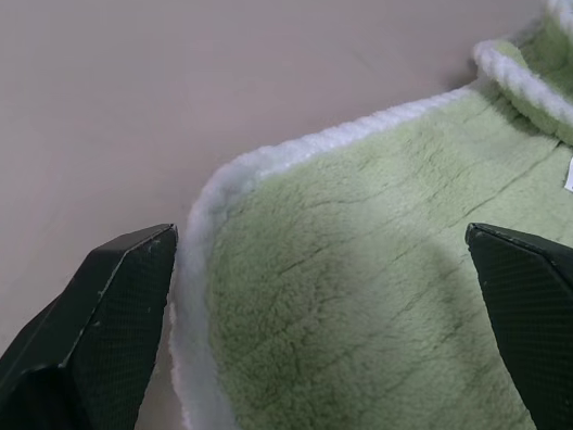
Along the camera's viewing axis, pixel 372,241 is 12 centimeters out.
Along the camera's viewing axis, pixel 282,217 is 12 centimeters out.
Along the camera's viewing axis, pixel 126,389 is 7 centimeters out.
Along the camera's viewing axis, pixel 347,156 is 14 centimeters out.
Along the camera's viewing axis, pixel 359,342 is 10 centimeters out.
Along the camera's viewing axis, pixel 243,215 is 11 centimeters out.
